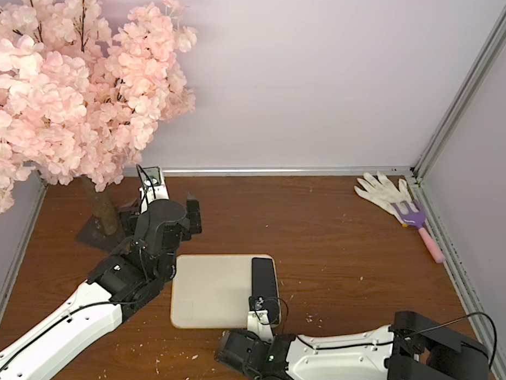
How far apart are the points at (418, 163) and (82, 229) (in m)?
1.04
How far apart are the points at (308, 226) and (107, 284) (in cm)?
70.8
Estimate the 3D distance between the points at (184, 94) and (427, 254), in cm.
74.9
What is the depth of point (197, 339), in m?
0.90
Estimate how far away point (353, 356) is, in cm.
52.0
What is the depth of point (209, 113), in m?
1.32
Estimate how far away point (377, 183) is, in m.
1.20
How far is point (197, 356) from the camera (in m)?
0.88
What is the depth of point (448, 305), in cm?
95.5
